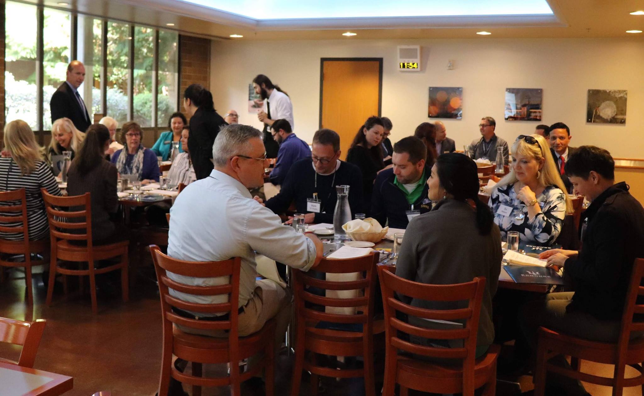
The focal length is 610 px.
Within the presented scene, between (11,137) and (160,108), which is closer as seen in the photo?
(11,137)

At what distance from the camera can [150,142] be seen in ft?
36.0

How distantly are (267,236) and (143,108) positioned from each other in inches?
350

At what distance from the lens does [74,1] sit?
7.70 metres

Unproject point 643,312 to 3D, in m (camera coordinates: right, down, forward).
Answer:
(1.42, 0.50, 2.71)

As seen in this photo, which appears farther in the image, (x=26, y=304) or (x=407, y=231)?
(x=26, y=304)

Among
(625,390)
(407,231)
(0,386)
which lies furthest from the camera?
(625,390)

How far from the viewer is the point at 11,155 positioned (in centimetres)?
485

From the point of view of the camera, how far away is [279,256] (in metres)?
2.74

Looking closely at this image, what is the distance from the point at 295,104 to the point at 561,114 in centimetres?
458

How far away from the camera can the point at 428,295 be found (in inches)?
95.3

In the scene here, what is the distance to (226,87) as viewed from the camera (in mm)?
11930

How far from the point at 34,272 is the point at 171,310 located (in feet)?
11.2

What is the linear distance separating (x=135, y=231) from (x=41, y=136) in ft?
14.5

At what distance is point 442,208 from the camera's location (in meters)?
2.58

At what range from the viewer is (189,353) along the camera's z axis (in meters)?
2.81

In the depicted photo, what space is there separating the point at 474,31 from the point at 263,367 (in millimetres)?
7312

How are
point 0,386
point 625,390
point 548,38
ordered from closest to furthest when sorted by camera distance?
point 0,386
point 625,390
point 548,38

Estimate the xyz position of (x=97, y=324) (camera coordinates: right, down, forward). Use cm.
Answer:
(-160, 90, 438)

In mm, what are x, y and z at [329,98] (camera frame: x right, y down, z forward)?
(133, -1800, 11086)

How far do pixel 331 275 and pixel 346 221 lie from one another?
0.51 metres

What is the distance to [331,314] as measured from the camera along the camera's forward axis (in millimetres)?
2883

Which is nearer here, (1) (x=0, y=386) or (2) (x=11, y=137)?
(1) (x=0, y=386)
